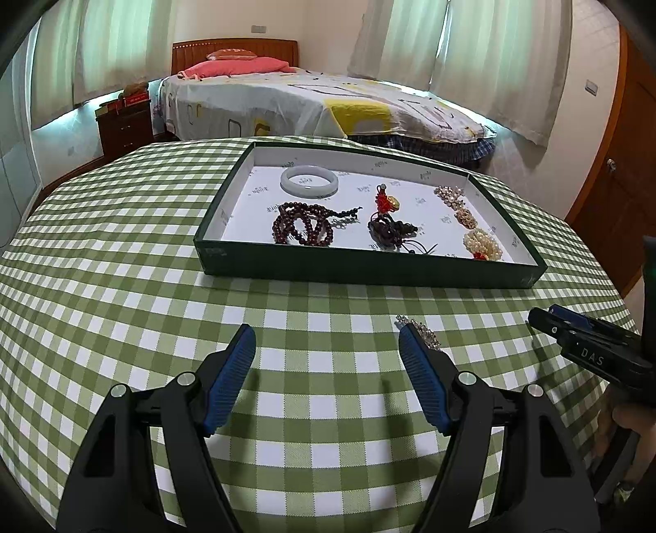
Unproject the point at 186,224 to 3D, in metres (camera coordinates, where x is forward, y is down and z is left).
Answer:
(0.217, -0.040, 0.138)

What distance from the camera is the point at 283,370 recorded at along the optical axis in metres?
0.14

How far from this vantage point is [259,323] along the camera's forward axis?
0.16 m

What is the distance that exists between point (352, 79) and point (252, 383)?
79.31 inches

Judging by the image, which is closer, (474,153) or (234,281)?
(234,281)

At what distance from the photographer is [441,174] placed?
0.34 m

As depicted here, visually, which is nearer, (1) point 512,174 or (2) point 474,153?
(2) point 474,153

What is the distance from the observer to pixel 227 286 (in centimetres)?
17.3

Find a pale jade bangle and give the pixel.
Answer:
(310, 183)

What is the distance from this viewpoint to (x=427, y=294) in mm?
194

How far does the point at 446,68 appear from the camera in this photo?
1179 mm

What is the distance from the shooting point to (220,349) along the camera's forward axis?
5.47 inches

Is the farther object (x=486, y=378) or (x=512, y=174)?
(x=512, y=174)

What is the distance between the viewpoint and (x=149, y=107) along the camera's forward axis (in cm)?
125.3

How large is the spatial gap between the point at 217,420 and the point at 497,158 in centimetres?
186.8

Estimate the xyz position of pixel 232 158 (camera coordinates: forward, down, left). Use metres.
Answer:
(0.339, -0.162, 0.144)

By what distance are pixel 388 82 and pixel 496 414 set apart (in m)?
2.09

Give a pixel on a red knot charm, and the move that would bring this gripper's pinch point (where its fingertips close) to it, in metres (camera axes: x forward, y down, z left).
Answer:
[383,201], offset (0.137, -0.104, -0.061)

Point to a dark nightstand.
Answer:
(125, 125)

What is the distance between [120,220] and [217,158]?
180mm

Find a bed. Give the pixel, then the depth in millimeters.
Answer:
[328,103], 454 millimeters

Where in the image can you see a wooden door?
(615, 172)

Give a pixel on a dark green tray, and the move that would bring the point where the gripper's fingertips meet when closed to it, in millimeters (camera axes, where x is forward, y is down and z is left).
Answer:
(369, 269), offset (48, -32, -30)
